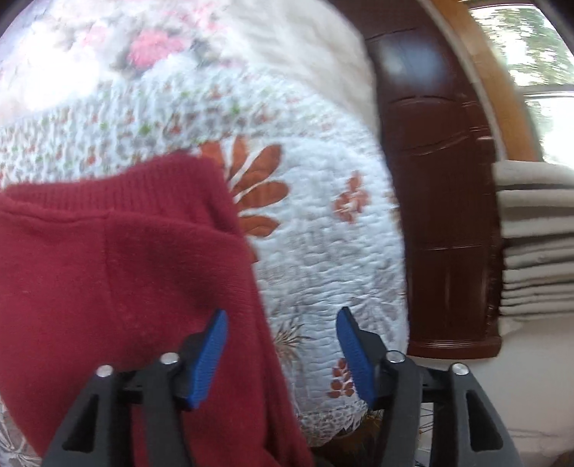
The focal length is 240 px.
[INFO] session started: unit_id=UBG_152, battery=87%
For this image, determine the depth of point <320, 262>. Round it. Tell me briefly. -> Looks like 34 cm.
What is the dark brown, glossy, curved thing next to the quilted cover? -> Part of a wooden bed frame
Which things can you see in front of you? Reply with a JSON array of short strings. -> ["dark red garment", "patterned quilted bedding", "dark brown wooden bed frame", "grey folded fabric", "black gripper fingers with blue tips"]
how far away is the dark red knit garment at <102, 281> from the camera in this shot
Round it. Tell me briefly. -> Estimated at 13 cm.
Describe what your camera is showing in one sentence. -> A dark red garment lies on floral quilted bedding beside a dark wooden bed frame, with two blue-tipped black gripper fingers reaching in from the bottom.
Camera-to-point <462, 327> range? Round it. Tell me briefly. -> Approximately 68 cm.
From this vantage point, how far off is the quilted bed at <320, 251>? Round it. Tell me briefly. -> About 33 cm from the camera.
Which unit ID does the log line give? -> UBG_152
